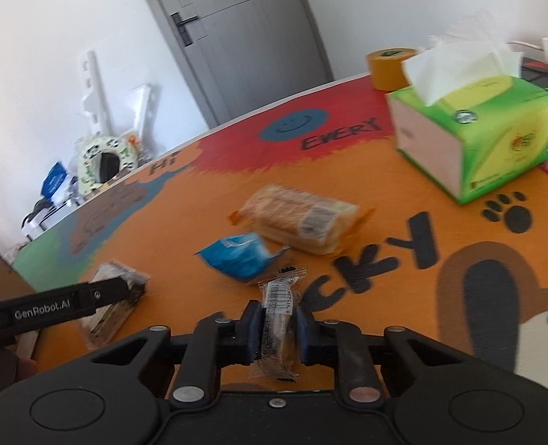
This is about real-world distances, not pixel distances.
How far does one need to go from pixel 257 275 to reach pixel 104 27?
1.890m

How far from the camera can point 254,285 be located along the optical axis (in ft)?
0.653

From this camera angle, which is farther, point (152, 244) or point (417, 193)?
point (152, 244)

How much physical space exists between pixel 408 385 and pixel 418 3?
3.294 ft

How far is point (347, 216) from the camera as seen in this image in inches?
7.24

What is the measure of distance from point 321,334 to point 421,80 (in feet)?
0.616

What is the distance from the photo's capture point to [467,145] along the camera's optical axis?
149 millimetres

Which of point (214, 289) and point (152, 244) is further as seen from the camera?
point (152, 244)

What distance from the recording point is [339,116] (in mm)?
357

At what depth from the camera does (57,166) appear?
64.83 inches

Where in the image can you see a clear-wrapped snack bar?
[278, 325]

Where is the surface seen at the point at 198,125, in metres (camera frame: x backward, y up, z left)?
(-1.777, 0.611, 0.474)

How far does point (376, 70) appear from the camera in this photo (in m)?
0.372

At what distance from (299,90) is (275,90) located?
0.505 feet

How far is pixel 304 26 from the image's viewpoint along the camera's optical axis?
153.6 cm

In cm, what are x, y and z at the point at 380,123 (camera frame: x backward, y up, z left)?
(-30.8, 11.1, -11.8)

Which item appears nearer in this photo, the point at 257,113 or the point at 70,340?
the point at 70,340

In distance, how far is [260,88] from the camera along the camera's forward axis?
5.663 feet
